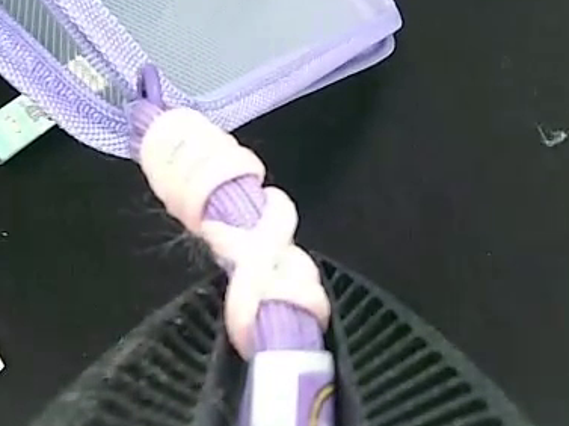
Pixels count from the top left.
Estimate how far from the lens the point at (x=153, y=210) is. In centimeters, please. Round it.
That's 30 cm.
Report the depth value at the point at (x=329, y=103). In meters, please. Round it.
Roughly 0.35 m.
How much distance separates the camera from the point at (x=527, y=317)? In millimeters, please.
379 mm, roughly.
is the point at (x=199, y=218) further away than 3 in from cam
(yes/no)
Yes.
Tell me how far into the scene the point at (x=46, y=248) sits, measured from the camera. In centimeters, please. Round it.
About 29 cm from the camera.
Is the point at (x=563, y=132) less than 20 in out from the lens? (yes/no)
Yes.
